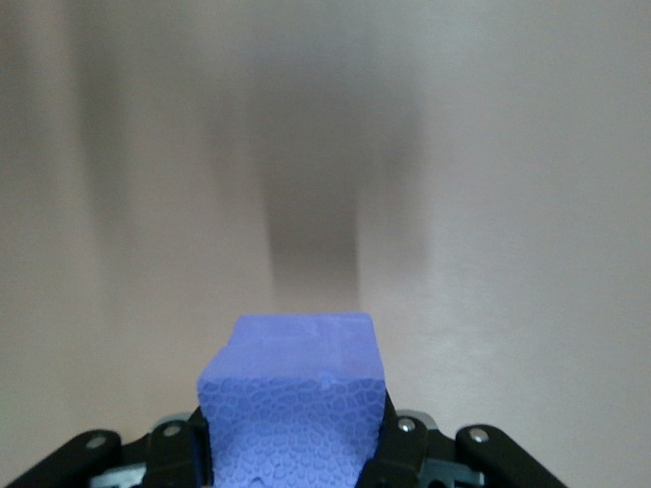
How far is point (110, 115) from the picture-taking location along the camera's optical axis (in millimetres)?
290

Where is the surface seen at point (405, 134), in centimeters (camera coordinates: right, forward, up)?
(5.1, 25.8, 7.3)

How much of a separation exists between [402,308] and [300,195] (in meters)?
0.10

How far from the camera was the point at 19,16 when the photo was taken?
291 mm

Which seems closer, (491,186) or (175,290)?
(491,186)

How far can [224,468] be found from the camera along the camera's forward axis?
4.58 inches

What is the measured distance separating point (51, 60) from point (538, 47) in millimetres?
341

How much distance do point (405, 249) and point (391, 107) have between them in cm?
9.5

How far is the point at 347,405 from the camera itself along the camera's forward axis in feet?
0.37

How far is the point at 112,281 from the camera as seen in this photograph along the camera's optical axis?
308 millimetres

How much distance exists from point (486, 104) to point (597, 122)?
67 millimetres

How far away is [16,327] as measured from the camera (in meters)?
0.33

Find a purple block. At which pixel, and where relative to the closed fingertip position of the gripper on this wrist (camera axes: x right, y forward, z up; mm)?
[293, 403], offset (1, -51, 14)

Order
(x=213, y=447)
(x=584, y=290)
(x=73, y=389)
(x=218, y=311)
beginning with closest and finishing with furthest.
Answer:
(x=213, y=447) → (x=584, y=290) → (x=218, y=311) → (x=73, y=389)

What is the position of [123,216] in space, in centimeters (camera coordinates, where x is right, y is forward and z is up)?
(-15.6, 29.9, 2.3)

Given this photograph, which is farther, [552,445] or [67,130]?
[67,130]

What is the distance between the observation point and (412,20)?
24.9cm

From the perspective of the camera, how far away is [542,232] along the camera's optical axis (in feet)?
0.82
